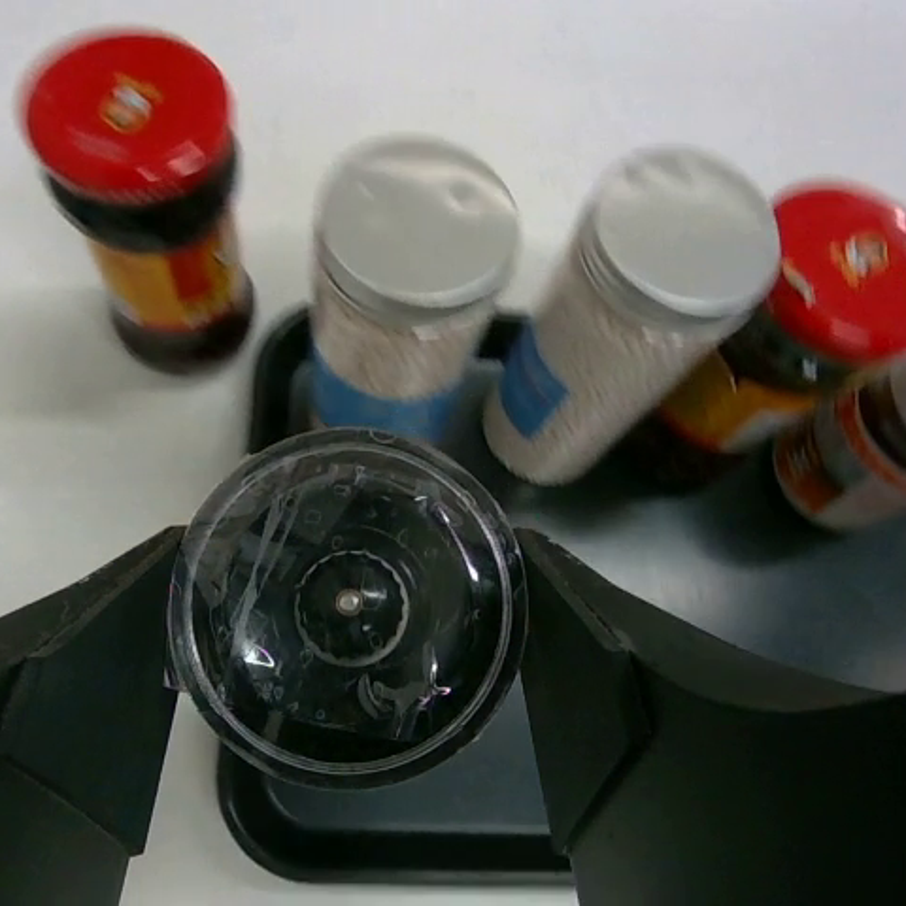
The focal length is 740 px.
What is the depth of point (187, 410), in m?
0.339
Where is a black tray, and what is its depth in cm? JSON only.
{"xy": [852, 608], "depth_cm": 33.4}
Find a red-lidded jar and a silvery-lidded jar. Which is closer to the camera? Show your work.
Red-lidded jar: at (127, 108), depth ≈ 23.0 cm
Silvery-lidded jar: at (416, 244), depth ≈ 20.2 cm
Depths: 20.2 < 23.0
Answer: silvery-lidded jar
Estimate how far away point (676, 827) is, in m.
0.065
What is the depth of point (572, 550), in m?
0.332
